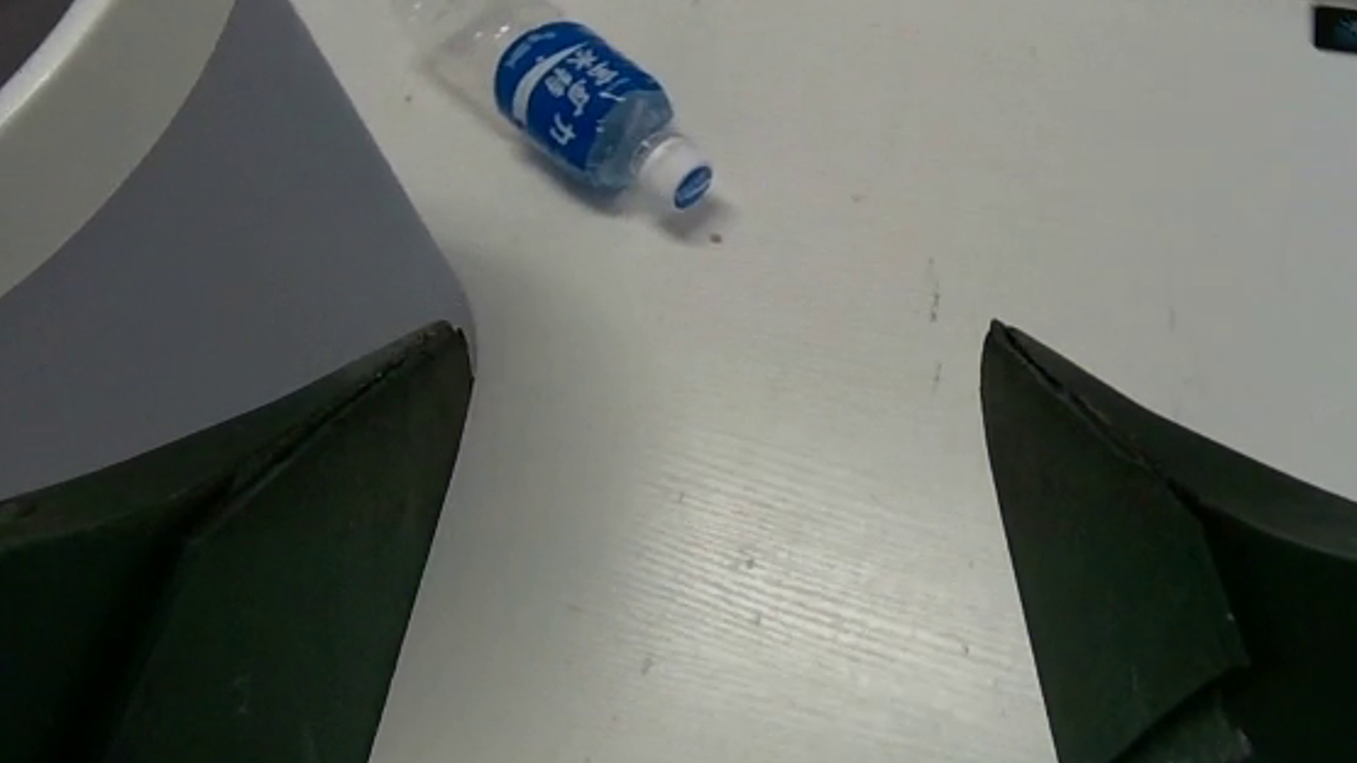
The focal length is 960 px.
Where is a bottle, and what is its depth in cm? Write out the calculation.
Position in the image: (531, 69)
Opposite edges: (522, 129), (592, 32)
Apparent size = √((592 - 522)² + (129 - 32)²) = 120 px
Physical size ≈ 5.9 cm
Depth = focal length × physical size / apparent size = 960 × 5.9 / 120 = 47.2 cm
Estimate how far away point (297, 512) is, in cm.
9.6
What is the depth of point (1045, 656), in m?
0.119
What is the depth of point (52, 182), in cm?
20.0
